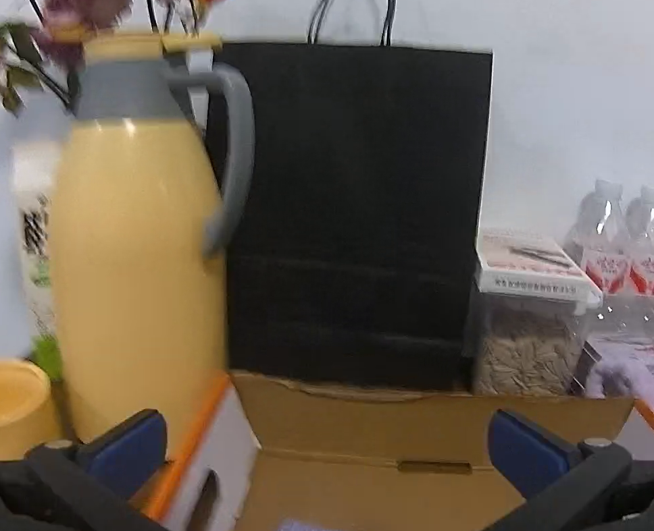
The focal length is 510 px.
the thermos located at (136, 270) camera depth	12 inches.
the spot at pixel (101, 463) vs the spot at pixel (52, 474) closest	The spot at pixel (52, 474).
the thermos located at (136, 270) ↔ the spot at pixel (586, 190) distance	19 inches.
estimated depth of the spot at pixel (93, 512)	3 inches.
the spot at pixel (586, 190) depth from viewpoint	20 inches.
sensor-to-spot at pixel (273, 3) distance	20 inches.
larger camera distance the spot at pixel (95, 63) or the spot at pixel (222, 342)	The spot at pixel (222, 342).
